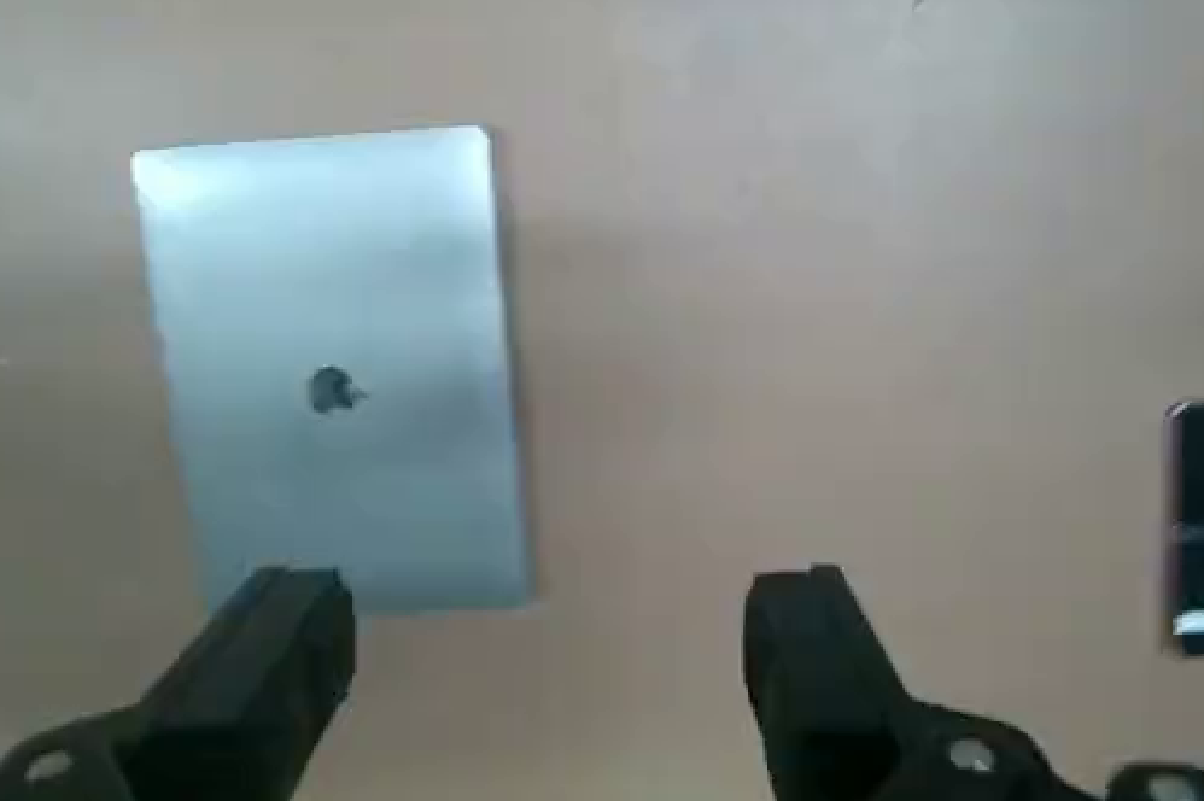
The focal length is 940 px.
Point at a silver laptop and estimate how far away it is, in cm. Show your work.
Position in the image: (322, 269)
Opposite edges: (310, 140), (353, 589)
Apparent size = √((353 - 310)² + (589 - 140)²) = 451 px
Actual size ≈ 28.4 cm
Distance from the camera = focal length · actual size / apparent size = 940 · 28.4 / 451 = 59.2 cm
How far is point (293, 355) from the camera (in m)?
0.57
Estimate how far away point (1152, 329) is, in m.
0.56
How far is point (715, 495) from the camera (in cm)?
58.6
